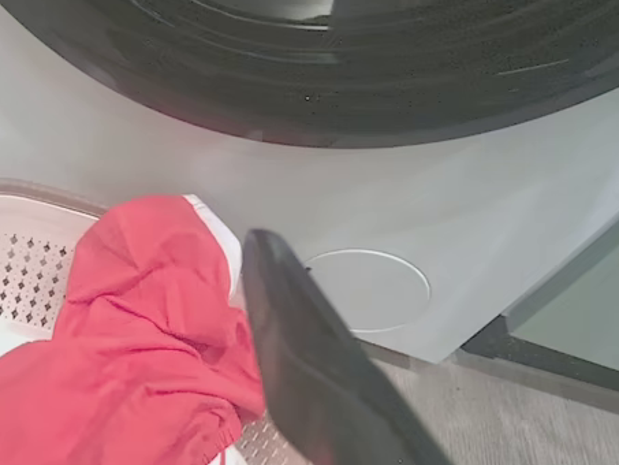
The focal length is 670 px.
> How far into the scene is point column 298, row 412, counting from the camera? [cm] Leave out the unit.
8.5
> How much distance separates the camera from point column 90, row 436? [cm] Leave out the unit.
40.1
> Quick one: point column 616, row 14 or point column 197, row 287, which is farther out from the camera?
point column 197, row 287
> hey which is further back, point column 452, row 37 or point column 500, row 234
point column 500, row 234
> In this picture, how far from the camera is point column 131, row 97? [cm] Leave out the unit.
42.9
